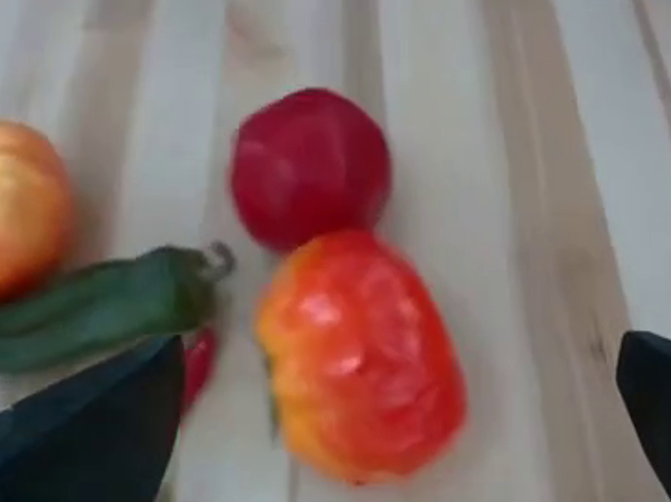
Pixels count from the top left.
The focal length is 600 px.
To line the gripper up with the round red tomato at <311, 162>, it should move 24 mm left and 15 mm up.
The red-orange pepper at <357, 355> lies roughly 56 mm from the fingertips.
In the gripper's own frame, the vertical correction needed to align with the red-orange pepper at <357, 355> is 25 mm down.
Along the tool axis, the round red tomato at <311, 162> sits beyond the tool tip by 119 mm.
